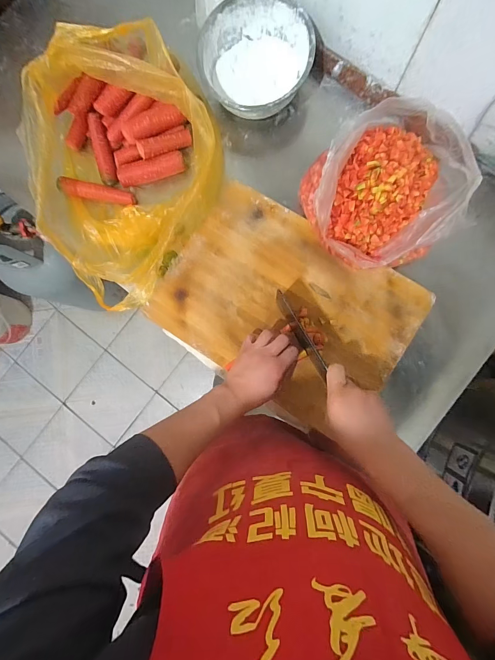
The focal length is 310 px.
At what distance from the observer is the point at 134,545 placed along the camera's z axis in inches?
12.53

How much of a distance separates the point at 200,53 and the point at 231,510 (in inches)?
28.62

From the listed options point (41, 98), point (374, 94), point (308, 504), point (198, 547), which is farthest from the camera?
point (374, 94)

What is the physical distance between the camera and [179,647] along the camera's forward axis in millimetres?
197

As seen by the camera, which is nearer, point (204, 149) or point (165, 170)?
point (204, 149)

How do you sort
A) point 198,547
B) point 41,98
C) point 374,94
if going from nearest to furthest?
point 198,547 < point 41,98 < point 374,94

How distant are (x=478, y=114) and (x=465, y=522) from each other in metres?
0.599

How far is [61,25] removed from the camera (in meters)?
0.471

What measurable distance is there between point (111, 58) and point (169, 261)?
0.316 meters

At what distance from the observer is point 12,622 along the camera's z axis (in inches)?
8.16

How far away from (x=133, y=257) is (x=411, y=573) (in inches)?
22.98

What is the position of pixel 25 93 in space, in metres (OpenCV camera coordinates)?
(-0.352, -0.375, 0.497)

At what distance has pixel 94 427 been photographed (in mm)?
1392

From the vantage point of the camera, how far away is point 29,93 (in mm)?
497

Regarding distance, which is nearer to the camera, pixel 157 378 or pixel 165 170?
pixel 165 170

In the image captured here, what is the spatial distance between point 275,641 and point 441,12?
72.2cm

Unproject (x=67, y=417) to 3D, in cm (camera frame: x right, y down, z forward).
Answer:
(-81.6, 39.7, 142.0)

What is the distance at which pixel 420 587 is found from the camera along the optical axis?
29.0 cm

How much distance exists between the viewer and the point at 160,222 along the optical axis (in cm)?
56.5

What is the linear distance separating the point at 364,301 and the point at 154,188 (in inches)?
18.29

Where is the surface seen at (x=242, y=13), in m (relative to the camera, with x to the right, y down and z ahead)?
(-0.009, -0.573, 0.567)

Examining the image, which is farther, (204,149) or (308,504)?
(204,149)

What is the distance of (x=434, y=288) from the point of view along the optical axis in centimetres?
59.4
